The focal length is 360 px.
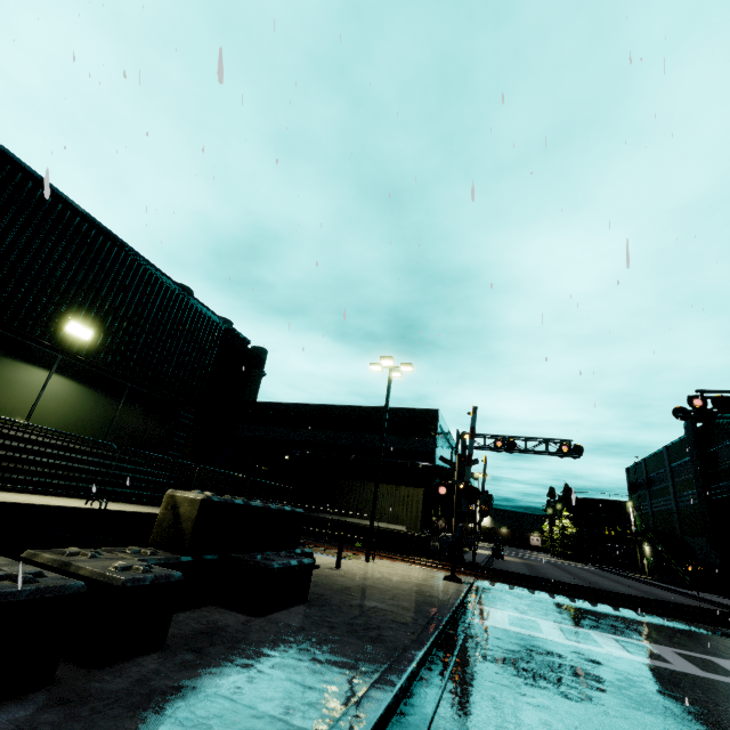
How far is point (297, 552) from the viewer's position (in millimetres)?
9570

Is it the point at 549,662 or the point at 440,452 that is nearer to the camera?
the point at 549,662

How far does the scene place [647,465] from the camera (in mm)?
50000

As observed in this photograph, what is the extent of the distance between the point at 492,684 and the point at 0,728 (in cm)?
614

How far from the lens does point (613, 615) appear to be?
573 inches

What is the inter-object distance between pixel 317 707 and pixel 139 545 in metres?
4.43

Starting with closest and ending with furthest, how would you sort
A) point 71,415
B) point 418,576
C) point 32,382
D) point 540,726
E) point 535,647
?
point 540,726, point 32,382, point 71,415, point 535,647, point 418,576

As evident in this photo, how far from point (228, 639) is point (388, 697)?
2460mm

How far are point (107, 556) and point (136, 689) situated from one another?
226 centimetres

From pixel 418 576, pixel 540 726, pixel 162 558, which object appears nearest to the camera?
pixel 540 726

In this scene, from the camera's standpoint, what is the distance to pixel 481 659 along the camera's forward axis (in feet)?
22.7

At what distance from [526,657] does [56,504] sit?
29.6 ft

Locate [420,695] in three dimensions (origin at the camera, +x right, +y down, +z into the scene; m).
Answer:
(0.74, 4.44, 4.91)

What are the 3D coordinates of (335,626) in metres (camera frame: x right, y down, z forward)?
(-0.53, 4.73, 6.59)

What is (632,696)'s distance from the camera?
6.27m

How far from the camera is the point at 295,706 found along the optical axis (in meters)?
3.76

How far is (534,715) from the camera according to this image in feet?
16.4

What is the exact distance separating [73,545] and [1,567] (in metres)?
2.03

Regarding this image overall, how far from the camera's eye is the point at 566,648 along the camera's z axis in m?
8.63

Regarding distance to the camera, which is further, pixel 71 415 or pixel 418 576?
pixel 418 576

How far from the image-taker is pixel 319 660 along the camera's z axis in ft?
16.4

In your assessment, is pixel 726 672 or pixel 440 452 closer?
pixel 726 672

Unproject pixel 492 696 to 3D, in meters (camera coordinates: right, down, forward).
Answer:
(1.88, 4.90, 5.40)
